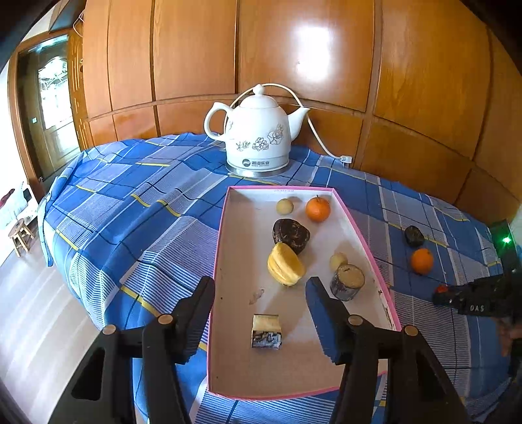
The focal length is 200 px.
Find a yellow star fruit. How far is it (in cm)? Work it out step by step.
Position in the image: (285, 264)
Endpoints: (271, 252), (299, 280)
Apparent size = √((299 − 271)² + (280 − 252)²) = 40 px
Real size ≈ 4.3 cm
Distance = focal length × real size ÷ apparent size = 200 × 4.3 ÷ 40 = 21.5 cm
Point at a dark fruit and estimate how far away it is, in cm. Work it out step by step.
Position in the image: (291, 231)
Endpoints: (273, 225), (307, 243)
Apparent size = √((307 − 273)² + (243 − 225)²) = 38 px
Real size ≈ 4.8 cm
Distance = focal length × real size ÷ apparent size = 200 × 4.8 ÷ 38 = 25.3 cm
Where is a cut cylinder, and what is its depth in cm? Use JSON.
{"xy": [347, 282], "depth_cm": 19.4}
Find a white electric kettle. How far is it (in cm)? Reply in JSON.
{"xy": [258, 133], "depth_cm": 36.3}
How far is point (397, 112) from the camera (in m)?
0.366
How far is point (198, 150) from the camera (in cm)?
51.3
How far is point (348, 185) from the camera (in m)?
0.417
